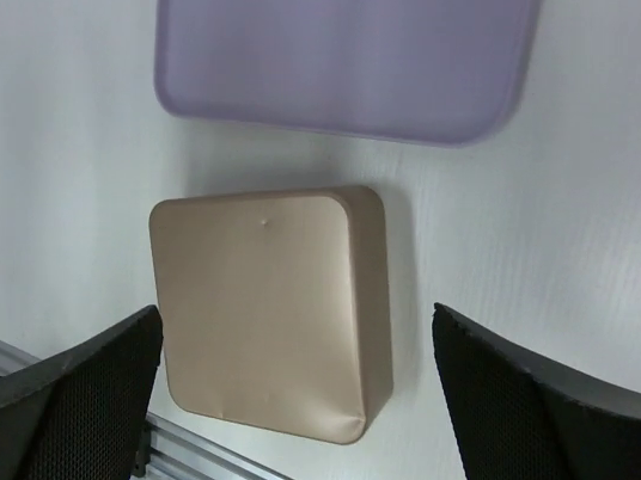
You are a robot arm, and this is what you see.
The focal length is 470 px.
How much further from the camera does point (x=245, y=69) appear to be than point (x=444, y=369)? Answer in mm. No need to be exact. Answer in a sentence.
I'd say 258 mm.
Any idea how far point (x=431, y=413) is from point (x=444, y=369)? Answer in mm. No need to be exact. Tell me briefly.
Approximately 255 mm.
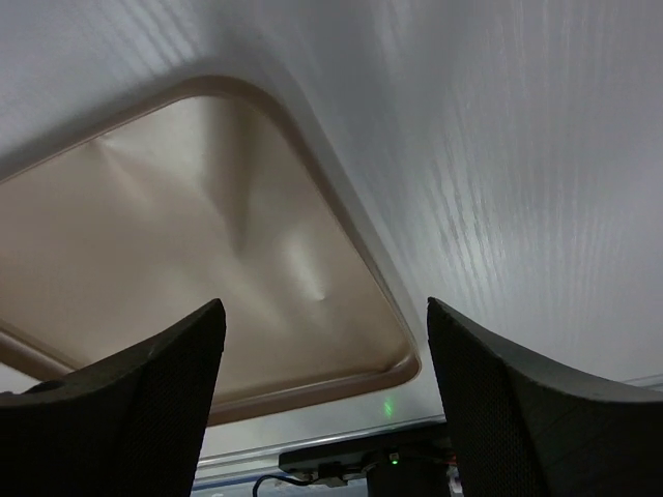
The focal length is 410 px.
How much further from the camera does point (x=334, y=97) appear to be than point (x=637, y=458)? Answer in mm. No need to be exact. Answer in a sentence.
I'd say 63 mm.
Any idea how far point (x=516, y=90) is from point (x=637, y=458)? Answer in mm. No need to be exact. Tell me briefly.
Approximately 97 mm.
